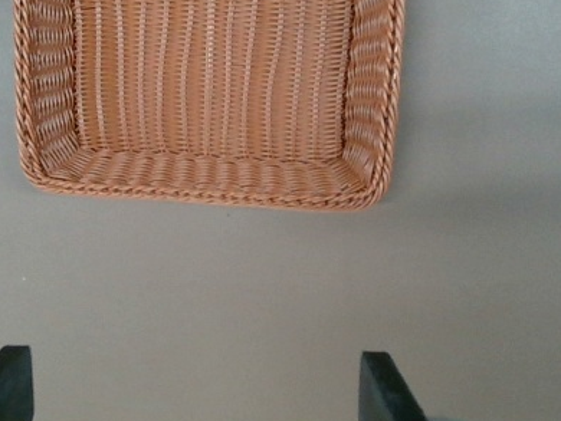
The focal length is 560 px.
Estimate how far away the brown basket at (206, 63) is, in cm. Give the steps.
Physical size ≈ 34.4 cm
Edge pixels: (15, 57), (399, 71)
Size in pixels = √((399 − 15)² + (71 − 57)²) = 384 px
Distance = focal length × physical size ÷ size in pixels = 560 × 34.4 ÷ 384 = 50.2 cm
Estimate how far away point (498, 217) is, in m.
0.558
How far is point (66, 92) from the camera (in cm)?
55.9
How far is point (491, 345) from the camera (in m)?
0.580
